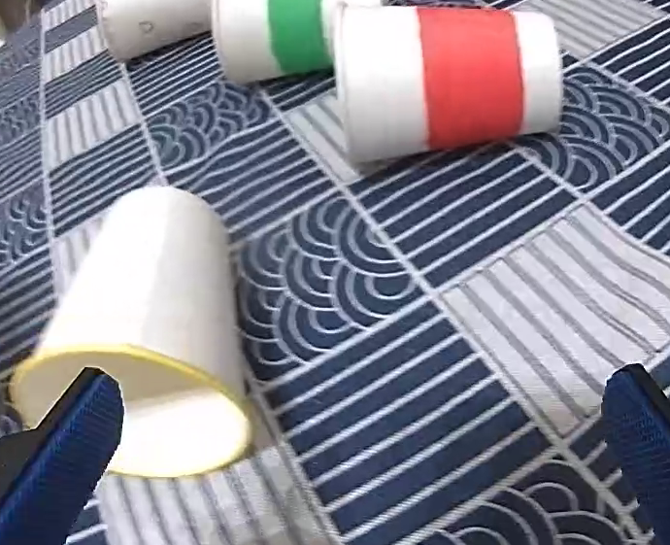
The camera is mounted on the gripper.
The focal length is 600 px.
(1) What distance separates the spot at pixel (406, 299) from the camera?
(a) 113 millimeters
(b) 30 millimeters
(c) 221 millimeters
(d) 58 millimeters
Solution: c
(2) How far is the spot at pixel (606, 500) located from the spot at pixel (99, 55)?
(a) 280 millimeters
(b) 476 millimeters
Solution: b
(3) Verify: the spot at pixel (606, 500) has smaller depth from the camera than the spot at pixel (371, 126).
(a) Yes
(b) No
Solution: a
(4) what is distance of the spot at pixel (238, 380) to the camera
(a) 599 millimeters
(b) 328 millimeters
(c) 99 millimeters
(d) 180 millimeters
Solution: d
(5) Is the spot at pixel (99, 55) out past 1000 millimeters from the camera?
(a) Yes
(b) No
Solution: b
